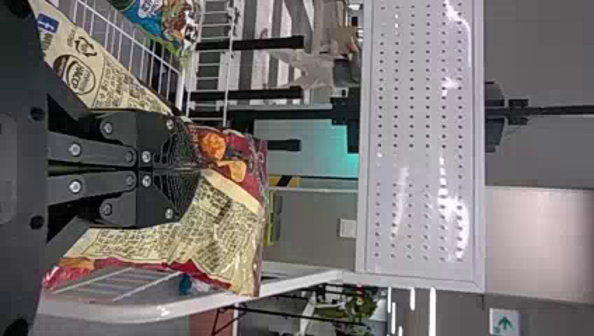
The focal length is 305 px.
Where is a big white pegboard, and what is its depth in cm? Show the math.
Location: (420, 140)
Edge pixels: (360, 145), (484, 145)
Size in the image = 484 - 360 = 124 px
Real size: about 19.7 cm
Depth = focal length * real size / size in the image = 305 * 19.7 / 124 = 48.5 cm
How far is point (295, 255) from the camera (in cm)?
213.7
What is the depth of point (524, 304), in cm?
262.1
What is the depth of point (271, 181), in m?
2.296
